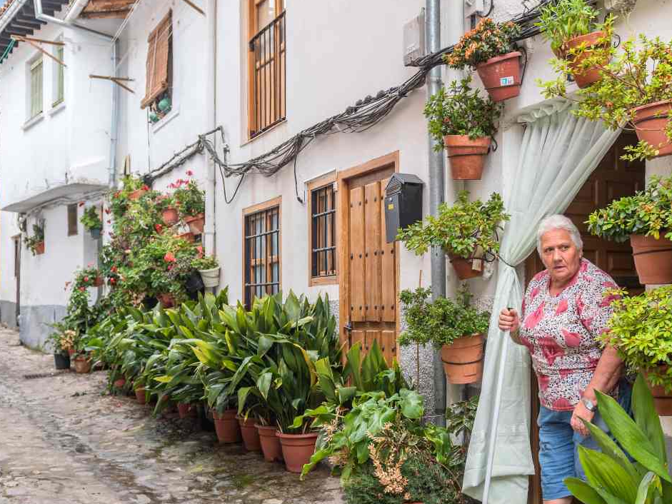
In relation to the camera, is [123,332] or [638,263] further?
[123,332]

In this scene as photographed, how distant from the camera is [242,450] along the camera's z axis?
714 cm

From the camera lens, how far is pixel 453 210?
4.59m

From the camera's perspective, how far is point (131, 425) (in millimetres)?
8537

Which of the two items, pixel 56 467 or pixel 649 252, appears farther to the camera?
pixel 56 467

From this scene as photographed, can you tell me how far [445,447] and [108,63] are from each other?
10.7 metres

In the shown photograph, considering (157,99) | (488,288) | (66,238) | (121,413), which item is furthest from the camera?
(66,238)

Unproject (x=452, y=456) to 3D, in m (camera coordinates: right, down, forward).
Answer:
(0.63, 1.11, 4.54)

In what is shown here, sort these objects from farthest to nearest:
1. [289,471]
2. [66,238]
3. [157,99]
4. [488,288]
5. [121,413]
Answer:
[66,238]
[157,99]
[121,413]
[289,471]
[488,288]

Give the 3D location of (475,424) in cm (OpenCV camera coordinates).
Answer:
(74, 92, 445)

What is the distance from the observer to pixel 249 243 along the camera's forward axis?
8726 mm

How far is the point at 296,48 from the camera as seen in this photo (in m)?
7.43

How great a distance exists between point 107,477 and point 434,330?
10.8 ft

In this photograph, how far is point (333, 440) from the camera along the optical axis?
464 centimetres

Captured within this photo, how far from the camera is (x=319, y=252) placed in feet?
23.5

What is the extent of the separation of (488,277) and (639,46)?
1537mm

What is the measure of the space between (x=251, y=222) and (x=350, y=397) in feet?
12.1

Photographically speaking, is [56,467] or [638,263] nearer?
[638,263]

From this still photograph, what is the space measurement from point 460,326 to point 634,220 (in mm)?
1498

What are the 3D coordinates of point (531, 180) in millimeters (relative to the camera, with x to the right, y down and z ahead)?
(1012, -368, 4353)

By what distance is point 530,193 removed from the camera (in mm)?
4347

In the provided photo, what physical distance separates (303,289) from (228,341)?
0.93 m

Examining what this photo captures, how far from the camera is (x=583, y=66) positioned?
3613 mm
